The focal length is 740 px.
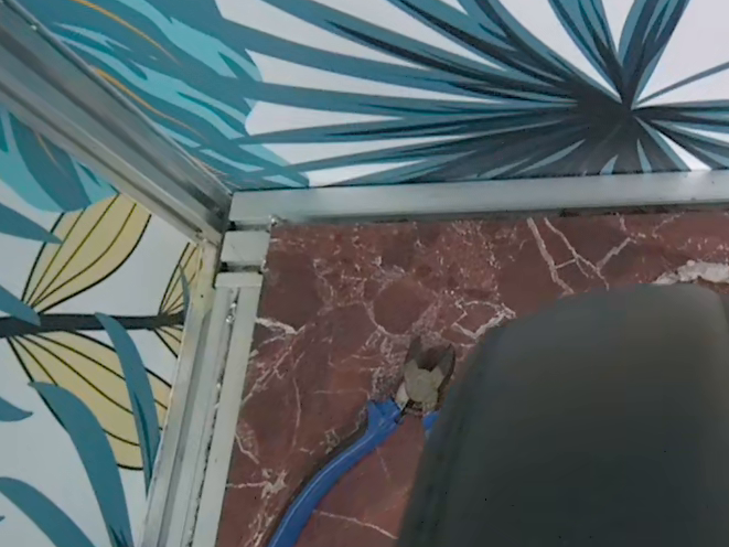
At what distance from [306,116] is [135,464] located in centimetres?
25.1

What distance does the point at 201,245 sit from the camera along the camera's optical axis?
1.982ft

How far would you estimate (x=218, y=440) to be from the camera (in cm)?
50.1

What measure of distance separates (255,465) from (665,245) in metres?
0.28

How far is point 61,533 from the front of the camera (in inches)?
19.50

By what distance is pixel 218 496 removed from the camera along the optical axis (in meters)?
0.48

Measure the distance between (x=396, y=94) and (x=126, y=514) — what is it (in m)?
0.32

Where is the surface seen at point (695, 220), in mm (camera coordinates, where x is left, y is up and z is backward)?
(-202, 31, -421)

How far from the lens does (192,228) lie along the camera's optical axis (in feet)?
1.95

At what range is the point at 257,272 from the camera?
547 mm

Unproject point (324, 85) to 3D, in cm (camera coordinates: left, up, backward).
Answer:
(1.7, 10.1, -45.1)

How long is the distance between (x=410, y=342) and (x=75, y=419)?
0.683 feet

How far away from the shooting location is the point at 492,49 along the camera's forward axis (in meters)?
0.39

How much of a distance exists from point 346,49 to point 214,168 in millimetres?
185

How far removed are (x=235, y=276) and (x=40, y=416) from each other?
14.0cm

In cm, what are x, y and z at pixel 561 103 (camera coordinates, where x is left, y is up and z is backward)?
(-11.5, 9.2, -41.7)

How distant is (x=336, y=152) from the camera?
0.52 m

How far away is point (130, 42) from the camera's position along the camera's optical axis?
1.483 ft
